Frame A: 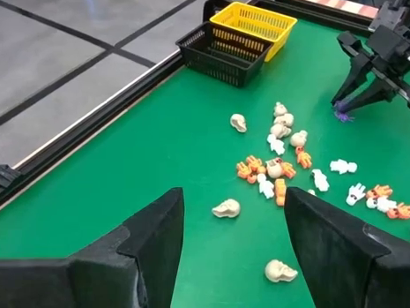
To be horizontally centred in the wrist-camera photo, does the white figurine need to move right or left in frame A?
left
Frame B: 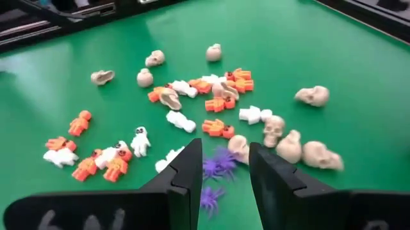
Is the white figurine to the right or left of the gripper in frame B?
left
